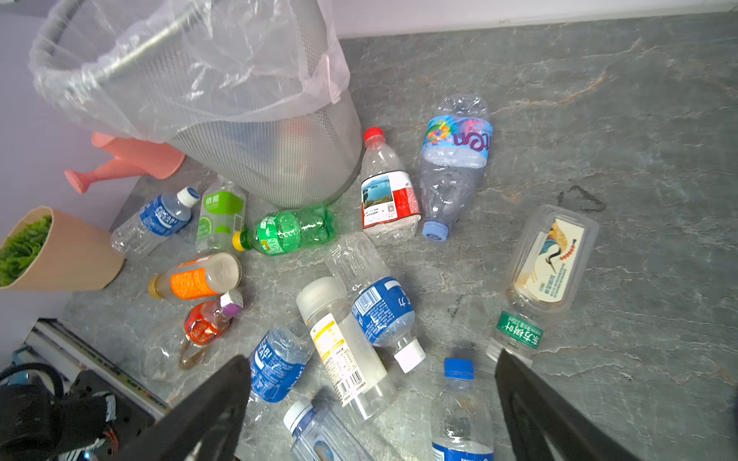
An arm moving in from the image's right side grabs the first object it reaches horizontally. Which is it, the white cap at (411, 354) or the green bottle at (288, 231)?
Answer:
The white cap
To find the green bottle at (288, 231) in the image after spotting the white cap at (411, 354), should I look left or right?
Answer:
Left
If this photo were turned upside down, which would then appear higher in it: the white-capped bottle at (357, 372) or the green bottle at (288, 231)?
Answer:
The white-capped bottle
